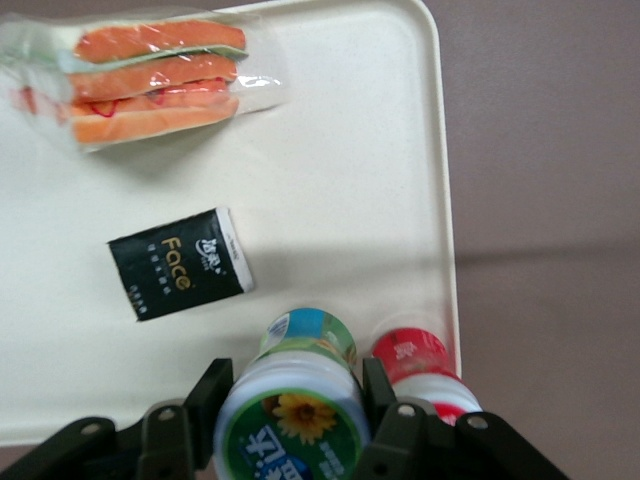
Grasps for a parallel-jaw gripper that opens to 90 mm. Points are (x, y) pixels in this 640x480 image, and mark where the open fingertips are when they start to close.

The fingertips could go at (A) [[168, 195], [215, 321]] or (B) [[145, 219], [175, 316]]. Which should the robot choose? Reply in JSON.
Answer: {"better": "B", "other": "blocked"}

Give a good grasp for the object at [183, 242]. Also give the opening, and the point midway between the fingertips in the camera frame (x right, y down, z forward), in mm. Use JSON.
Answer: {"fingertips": [[153, 215], [189, 314]], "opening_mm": 70, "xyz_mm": [-101, 17, 255]}

